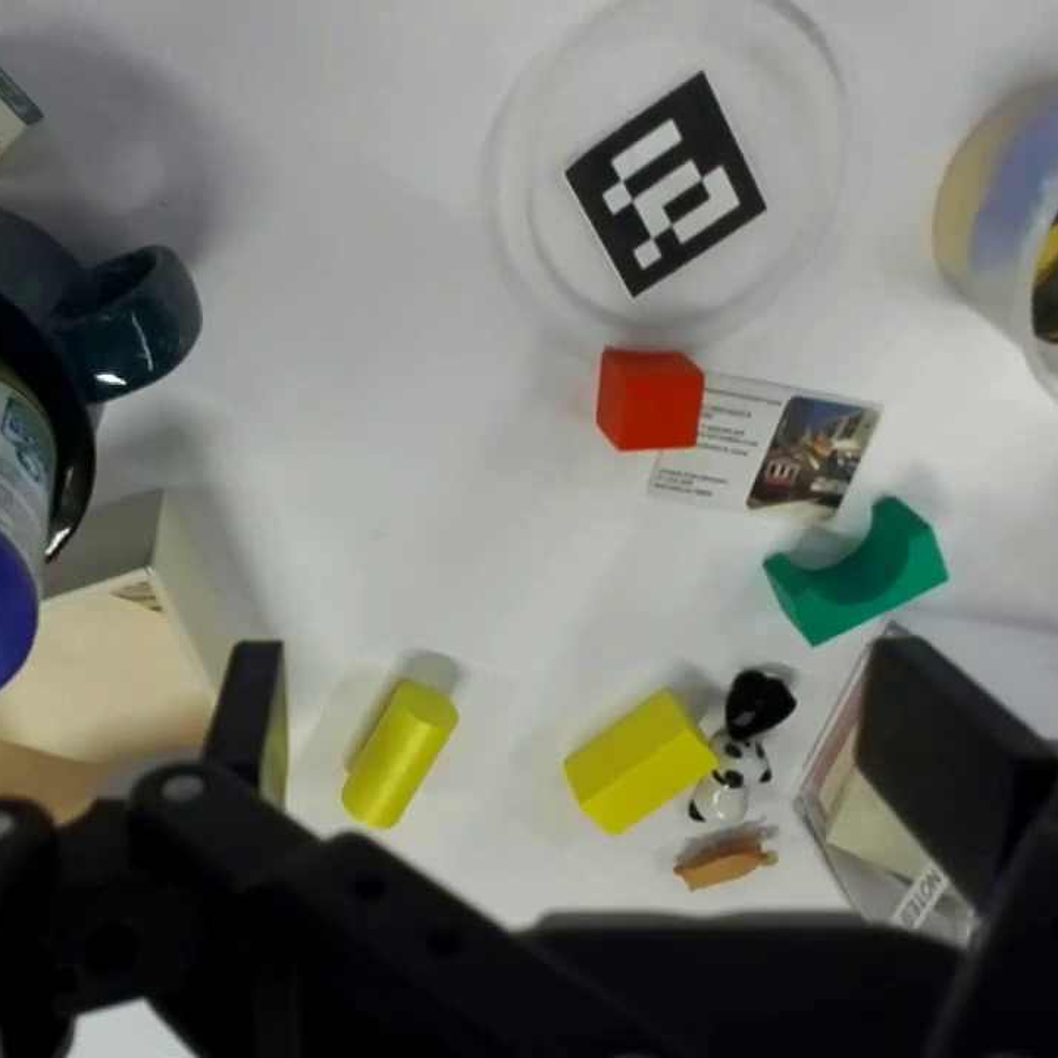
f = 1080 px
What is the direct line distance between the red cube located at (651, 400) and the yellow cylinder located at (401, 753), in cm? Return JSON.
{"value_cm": 18.3}

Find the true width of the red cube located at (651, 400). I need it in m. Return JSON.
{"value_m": 0.038}

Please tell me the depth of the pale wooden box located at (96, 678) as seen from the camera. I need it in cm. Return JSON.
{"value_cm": 45.3}

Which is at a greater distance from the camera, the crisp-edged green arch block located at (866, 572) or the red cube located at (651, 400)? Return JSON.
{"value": "crisp-edged green arch block"}

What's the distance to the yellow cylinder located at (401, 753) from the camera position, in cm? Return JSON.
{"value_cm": 46.2}

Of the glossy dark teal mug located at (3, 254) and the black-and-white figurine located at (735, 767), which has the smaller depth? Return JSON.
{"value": "glossy dark teal mug"}

